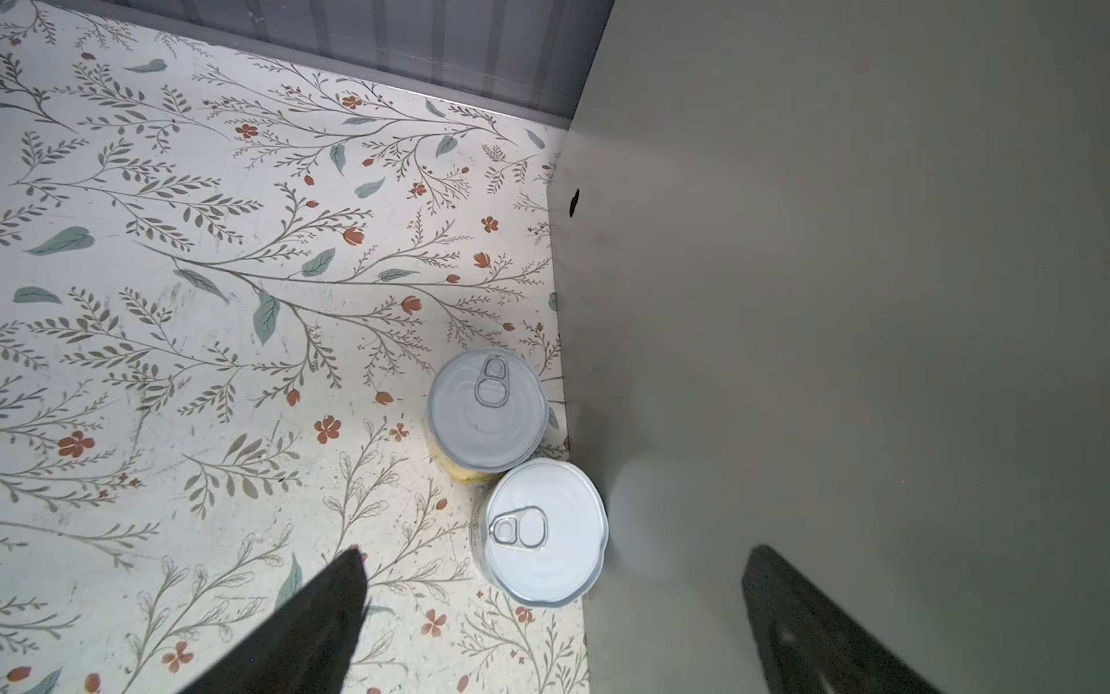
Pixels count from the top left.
Q1. Grasp planning: width of the white-lidded can at (541, 524) in m? Number only.
A1. 0.076

